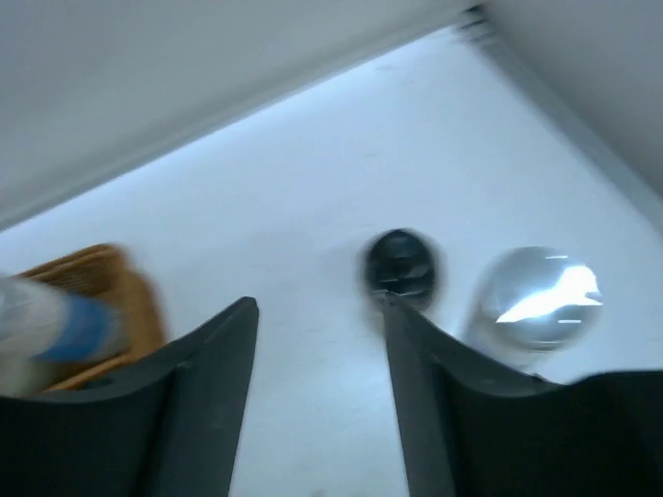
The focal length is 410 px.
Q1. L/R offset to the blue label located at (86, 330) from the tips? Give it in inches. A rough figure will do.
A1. 8 inches left.

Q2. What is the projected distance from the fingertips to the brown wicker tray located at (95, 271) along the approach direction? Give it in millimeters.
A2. 172 millimeters.

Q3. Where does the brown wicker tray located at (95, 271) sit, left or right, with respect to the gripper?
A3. Left.

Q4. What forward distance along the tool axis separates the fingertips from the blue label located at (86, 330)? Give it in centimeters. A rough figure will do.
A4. 10 centimeters.

